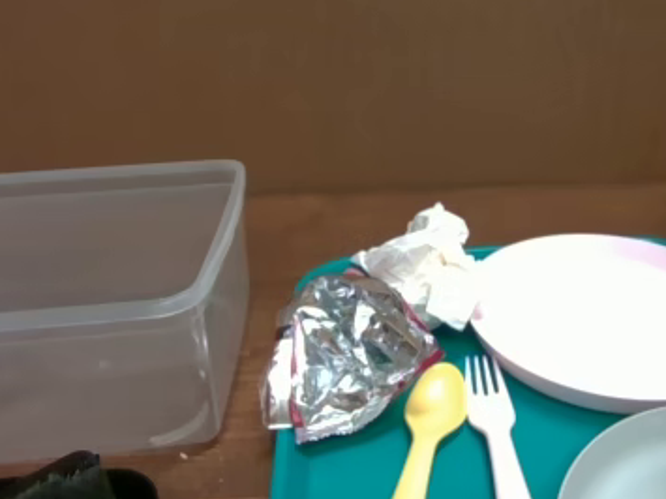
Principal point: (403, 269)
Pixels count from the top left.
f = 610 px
Give the crinkled silver-and-red foil wrapper's location relative to the fingertip point as (x, y, z) in inches; axes follow the camera with x right, y up, z forward.
(-0.9, -0.2, 8.9)
